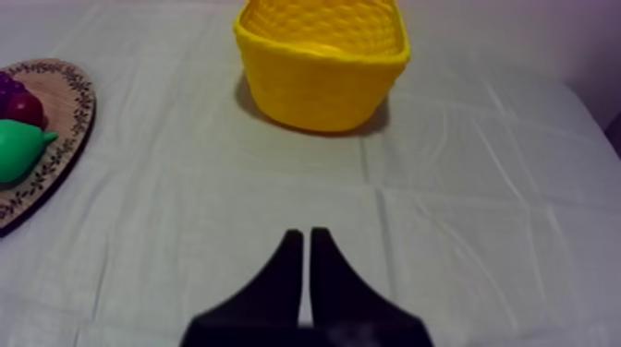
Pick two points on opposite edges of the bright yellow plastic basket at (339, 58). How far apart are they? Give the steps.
True span ≈ 16.0 cm
Opposite edges: (244, 65), (405, 65)
Span in pixels = 405 − 244 = 161 px
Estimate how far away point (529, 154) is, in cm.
46.6
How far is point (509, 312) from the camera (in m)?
0.29
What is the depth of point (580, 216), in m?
0.40
